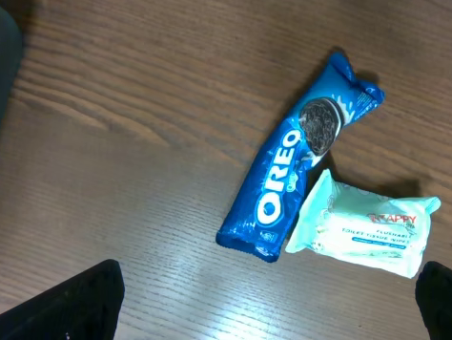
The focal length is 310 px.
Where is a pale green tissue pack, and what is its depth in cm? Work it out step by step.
Pixel: (366, 230)
Edge pixels: (301, 209), (427, 241)
Apparent size = √((427 - 301)² + (241 - 209)²) = 130 px
Actual size ≈ 11.2 cm
Distance = focal length · actual size / apparent size = 310 · 11.2 / 130 = 26.7 cm
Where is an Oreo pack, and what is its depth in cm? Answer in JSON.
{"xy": [294, 168], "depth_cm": 26.6}
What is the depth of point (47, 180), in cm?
29.2
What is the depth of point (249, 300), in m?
0.302
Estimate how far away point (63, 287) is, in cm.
7.4
